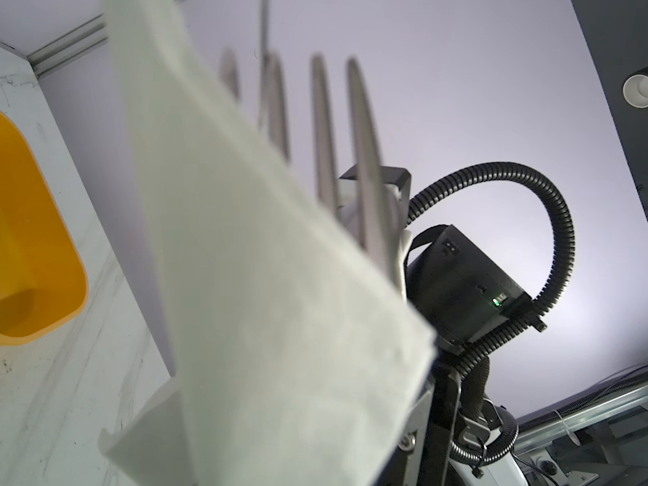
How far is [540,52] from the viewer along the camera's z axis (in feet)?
2.295

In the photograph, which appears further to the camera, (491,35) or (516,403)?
(516,403)

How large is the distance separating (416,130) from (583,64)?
322 millimetres

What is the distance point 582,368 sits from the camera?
79.9 cm

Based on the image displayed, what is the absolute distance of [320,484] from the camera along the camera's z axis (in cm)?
6.6

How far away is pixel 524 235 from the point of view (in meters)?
0.745

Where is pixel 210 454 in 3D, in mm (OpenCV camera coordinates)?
(-20, 34, 60)

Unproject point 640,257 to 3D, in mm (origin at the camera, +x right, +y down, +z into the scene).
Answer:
(600, 22, 775)

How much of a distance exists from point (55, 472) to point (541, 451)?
2.781 feet

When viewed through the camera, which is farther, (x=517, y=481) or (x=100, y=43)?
(x=100, y=43)

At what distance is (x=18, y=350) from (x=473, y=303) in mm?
440

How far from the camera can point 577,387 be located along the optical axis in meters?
0.803

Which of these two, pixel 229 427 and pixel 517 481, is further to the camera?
pixel 517 481

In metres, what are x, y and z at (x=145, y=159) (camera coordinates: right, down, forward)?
(-0.035, -0.016, 0.064)

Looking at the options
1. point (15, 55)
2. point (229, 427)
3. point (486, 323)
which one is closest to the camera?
point (229, 427)

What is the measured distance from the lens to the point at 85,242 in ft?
1.699

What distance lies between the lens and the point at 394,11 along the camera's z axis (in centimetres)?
65.8

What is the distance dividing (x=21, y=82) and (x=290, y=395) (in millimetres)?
715

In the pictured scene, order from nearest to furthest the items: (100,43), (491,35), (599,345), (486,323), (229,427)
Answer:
(229,427) < (486,323) < (100,43) < (491,35) < (599,345)

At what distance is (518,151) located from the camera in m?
0.721

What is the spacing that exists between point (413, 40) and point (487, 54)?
5.52 inches

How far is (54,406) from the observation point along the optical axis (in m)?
0.362

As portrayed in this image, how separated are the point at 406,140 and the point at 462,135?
0.346 feet
